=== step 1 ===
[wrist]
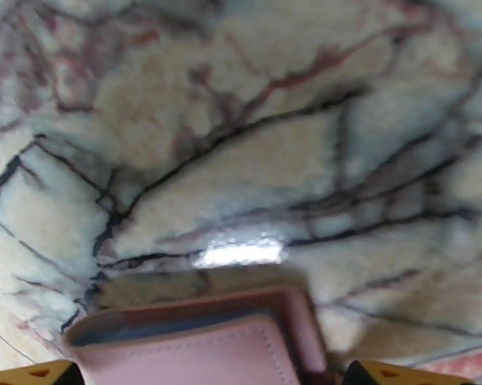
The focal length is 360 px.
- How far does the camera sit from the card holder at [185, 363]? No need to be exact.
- 9 cm from the camera.
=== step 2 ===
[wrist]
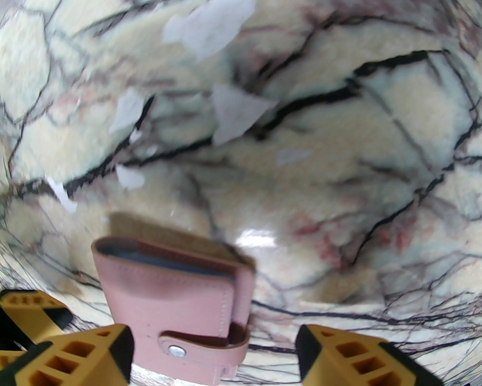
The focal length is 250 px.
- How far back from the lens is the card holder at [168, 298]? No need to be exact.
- The depth is 10 cm.
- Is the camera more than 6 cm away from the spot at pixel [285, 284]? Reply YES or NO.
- YES
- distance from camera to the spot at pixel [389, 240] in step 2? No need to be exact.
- It's 8 cm away.
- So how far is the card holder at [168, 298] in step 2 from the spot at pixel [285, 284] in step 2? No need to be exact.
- Best guess: 5 cm.
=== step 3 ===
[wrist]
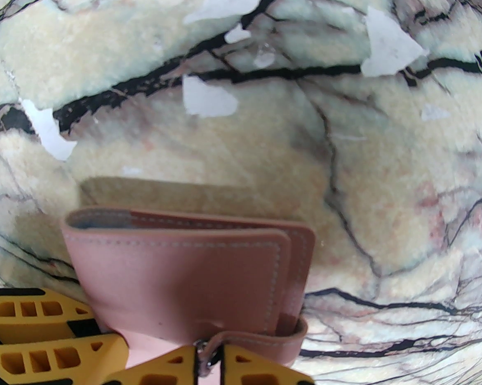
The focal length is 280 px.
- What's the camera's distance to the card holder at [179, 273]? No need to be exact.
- About 8 cm.
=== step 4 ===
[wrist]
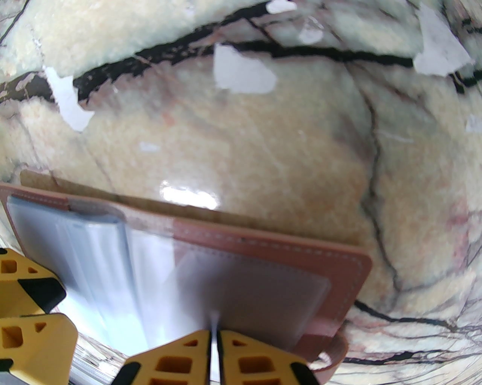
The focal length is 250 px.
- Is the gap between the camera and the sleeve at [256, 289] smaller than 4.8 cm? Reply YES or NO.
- NO
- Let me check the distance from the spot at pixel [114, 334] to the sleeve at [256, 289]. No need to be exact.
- About 9 cm, straight-line.
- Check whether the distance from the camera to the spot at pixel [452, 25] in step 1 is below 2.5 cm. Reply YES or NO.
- NO
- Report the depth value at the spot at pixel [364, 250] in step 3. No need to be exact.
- Maybe 9 cm.
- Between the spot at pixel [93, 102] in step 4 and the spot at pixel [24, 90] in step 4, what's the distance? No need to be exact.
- The distance is about 4 cm.
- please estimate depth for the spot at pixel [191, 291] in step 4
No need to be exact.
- The spot at pixel [191, 291] in step 4 sits about 8 cm away.
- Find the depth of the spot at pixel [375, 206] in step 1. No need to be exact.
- Looks like 8 cm.
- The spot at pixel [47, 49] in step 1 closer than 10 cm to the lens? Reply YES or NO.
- YES
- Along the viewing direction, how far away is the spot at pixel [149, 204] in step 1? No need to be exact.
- Around 9 cm.
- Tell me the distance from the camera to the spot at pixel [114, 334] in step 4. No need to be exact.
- 11 cm.
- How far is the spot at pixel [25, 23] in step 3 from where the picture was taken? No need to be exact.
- 6 cm or so.
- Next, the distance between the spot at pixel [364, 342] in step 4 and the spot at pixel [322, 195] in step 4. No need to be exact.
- About 8 cm apart.
